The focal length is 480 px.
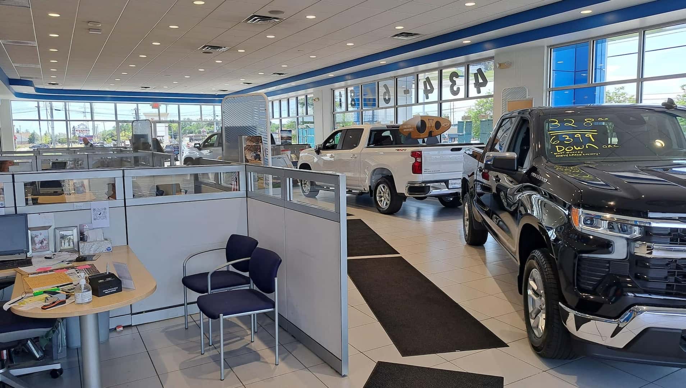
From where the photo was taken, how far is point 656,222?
252 cm

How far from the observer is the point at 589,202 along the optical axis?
107 inches

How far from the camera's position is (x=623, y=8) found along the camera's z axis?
26.7ft

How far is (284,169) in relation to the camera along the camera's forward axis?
3.84 meters

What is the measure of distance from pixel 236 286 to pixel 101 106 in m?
23.1

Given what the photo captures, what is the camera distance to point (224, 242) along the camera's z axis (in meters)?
4.58

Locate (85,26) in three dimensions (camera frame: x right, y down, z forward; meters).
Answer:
(-4.96, -3.24, 9.30)

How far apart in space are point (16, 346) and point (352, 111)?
15.2 metres

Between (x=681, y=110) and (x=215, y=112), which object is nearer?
(x=681, y=110)

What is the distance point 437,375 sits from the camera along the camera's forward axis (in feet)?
10.3

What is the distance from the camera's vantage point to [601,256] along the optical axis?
262 centimetres

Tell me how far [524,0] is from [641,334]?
7102mm

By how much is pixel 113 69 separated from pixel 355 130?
962cm

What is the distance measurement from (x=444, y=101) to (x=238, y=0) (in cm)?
722

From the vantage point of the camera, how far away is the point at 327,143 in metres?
10.9

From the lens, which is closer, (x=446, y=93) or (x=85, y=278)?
(x=85, y=278)

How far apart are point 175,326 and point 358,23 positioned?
723 cm

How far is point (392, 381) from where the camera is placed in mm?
3100

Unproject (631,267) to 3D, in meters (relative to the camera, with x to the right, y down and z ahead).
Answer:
(1.53, 0.39, 2.57)

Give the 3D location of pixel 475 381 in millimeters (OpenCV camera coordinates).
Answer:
(843, 1190, 3062)

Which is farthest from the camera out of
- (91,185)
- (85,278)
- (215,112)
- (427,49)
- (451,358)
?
(215,112)

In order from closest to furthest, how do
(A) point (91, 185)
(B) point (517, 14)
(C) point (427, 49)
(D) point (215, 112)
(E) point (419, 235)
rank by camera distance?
(A) point (91, 185) → (E) point (419, 235) → (B) point (517, 14) → (C) point (427, 49) → (D) point (215, 112)

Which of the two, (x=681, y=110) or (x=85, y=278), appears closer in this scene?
(x=85, y=278)
